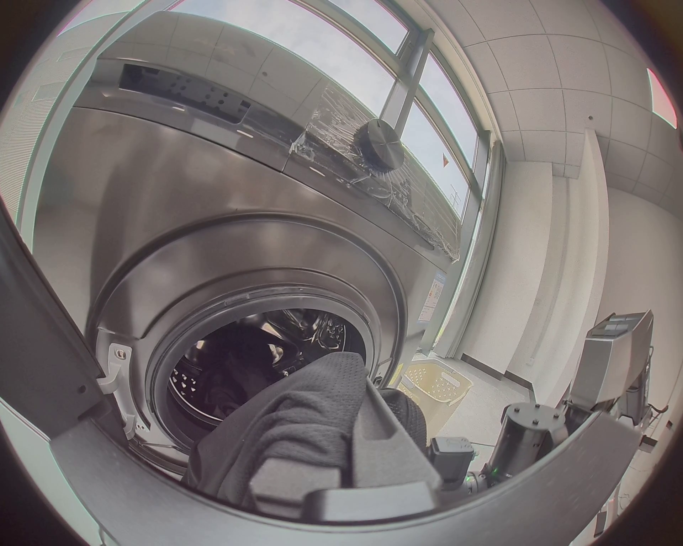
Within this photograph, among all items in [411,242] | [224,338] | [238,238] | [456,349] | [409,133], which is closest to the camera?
[238,238]

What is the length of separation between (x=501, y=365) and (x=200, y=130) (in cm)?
259.8

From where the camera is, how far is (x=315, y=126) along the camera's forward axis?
12.7 centimetres

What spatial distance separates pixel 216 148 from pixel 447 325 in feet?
7.274

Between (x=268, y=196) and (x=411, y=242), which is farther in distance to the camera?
(x=411, y=242)

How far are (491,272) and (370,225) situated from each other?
2.289 meters

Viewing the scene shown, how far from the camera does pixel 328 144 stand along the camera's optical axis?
13.8 cm

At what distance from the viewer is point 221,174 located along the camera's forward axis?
108mm

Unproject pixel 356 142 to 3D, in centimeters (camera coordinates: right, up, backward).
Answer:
(1.4, 12.6, -15.5)

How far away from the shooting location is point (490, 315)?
169.4 centimetres

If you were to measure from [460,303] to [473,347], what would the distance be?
592 millimetres

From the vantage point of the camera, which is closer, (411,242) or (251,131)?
(251,131)

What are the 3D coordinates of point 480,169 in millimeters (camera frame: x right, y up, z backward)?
(1629, 1214, -1663)

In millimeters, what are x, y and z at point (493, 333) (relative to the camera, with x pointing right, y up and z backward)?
(1691, -684, -1635)

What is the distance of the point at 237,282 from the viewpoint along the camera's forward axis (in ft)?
0.476

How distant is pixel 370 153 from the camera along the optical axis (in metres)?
0.158

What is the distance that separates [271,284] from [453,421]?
4.273ft

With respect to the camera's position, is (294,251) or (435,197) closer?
(294,251)

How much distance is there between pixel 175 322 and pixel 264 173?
141 millimetres

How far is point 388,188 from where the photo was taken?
19.0 centimetres

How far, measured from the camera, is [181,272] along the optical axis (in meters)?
0.115

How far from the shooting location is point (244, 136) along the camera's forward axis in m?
0.107

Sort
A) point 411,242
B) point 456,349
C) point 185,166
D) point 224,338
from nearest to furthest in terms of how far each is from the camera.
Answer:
point 185,166, point 411,242, point 224,338, point 456,349
